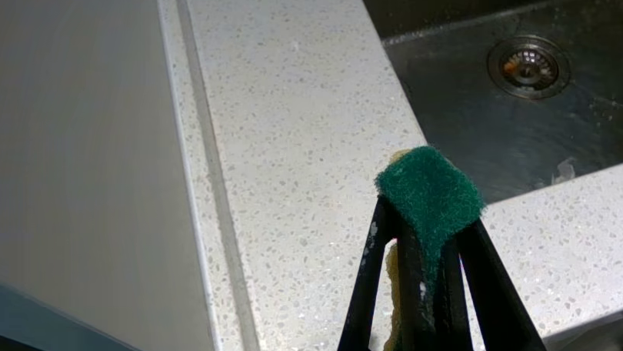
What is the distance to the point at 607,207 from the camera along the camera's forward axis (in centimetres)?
32.1

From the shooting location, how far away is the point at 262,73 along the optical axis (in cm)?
44.2

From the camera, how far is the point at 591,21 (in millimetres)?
731

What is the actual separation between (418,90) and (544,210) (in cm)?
39.4

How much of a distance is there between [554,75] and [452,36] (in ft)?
0.52

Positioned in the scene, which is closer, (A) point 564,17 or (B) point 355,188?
(B) point 355,188

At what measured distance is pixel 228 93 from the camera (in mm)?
435

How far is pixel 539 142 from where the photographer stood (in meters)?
0.63

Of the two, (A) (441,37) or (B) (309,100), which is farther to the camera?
(A) (441,37)

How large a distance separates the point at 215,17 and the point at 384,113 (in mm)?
195

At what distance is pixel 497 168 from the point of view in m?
0.61

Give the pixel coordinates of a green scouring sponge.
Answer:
(431, 195)

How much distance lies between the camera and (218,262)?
340mm

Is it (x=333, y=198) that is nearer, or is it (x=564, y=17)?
(x=333, y=198)

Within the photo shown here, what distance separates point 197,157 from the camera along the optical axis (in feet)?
1.29

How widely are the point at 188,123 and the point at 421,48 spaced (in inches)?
17.10

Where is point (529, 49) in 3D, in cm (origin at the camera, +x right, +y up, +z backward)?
(31.9, 18.5, -71.4)

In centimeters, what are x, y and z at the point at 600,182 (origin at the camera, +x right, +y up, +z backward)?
(20.4, -0.4, -33.1)
